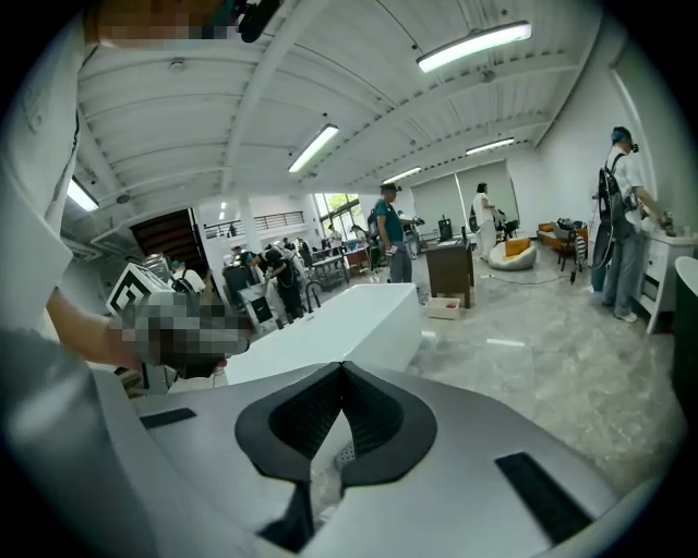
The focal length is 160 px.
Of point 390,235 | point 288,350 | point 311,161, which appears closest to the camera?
point 288,350

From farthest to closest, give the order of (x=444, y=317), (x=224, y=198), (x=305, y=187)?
(x=305, y=187)
(x=224, y=198)
(x=444, y=317)

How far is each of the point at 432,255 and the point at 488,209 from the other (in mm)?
2244

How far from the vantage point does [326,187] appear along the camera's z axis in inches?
158.77

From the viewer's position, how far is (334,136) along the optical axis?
2.22 m

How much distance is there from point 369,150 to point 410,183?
213.6 centimetres

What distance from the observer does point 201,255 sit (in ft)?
9.53

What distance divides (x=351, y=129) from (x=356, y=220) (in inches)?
98.31

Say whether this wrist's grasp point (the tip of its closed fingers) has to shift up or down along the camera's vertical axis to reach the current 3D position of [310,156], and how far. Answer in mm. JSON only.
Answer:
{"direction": "up", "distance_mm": 1912}

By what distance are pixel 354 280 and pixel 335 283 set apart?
514mm

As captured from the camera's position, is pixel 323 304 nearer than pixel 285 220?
Yes

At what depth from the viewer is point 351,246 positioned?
4.68 meters

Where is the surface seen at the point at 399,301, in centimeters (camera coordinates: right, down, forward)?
(38.2, 16.8, 114.0)

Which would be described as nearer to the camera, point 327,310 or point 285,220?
point 327,310

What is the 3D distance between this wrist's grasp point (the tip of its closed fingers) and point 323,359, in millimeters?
738

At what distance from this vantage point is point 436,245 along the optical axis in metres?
1.83

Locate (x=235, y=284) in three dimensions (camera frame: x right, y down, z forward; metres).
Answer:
(-2.173, 0.137, 2.853)

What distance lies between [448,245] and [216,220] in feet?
16.14

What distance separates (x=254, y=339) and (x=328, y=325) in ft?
6.63

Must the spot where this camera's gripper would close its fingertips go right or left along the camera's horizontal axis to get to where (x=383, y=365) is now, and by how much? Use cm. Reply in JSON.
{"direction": "right", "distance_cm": 24.0}

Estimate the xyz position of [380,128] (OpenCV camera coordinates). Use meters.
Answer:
(0.512, -2.283, 1.958)

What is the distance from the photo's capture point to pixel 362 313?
1132 mm

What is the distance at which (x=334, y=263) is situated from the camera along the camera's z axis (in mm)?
4196

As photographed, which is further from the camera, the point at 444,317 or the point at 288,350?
the point at 444,317

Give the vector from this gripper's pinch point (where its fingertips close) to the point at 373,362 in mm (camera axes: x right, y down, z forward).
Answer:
(163, 434, 772)

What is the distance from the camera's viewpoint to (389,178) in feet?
13.20

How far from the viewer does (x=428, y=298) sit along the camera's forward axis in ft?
7.22
